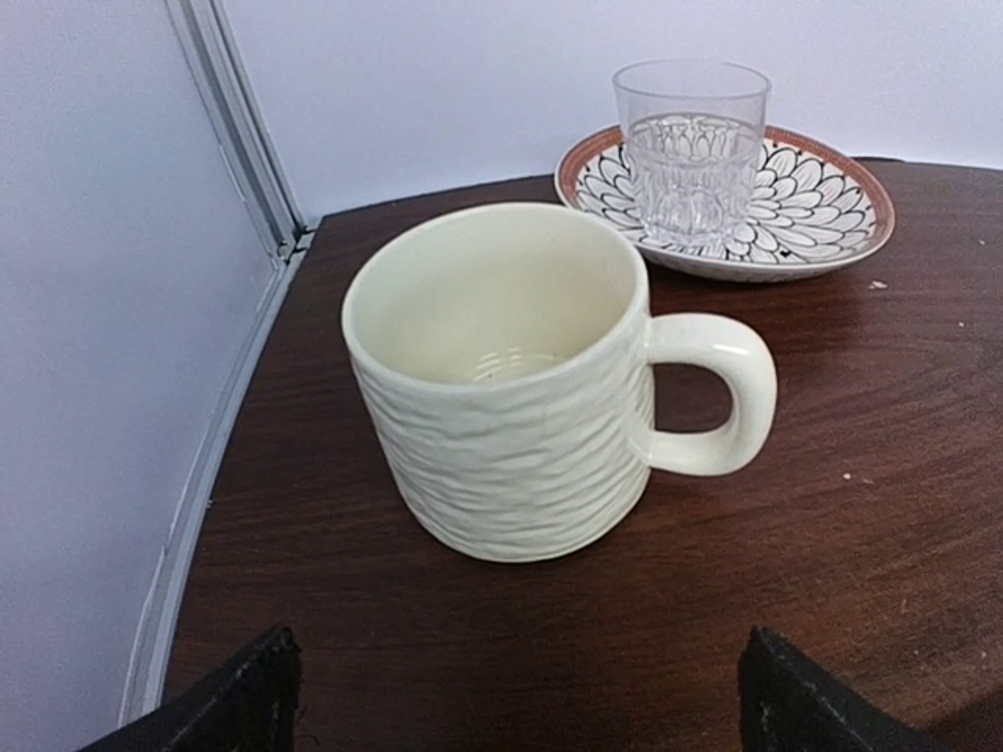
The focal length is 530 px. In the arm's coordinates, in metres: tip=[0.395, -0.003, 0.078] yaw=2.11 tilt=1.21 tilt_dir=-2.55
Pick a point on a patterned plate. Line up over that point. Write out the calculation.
Patterned plate: at (815, 196)
Spot straight below the gripper: (551, 718)
Gap right in the image: about 0.192 m
Gap up in the image: about 0.273 m
Image right, in the arm's axes = (cos(yaw), sin(yaw)) = (cos(2.11), sin(2.11)) = (-0.513, 0.858)
Image up, in the arm's axes = (-sin(yaw), cos(yaw)) = (-0.858, -0.513)
Move = gap right * image right + gap up * image up = 0.192 * (-0.513, 0.858) + 0.273 * (-0.858, -0.513) = (-0.333, 0.025) m
Goal = tip + move = (0.395, -0.003) + (-0.333, 0.025) = (0.062, 0.022) m
Distance to move = sqrt((-0.333)^2 + 0.025^2) = 0.334 m
Already lined up (within 0.02 m)? 0.334 >= 0.02, so no
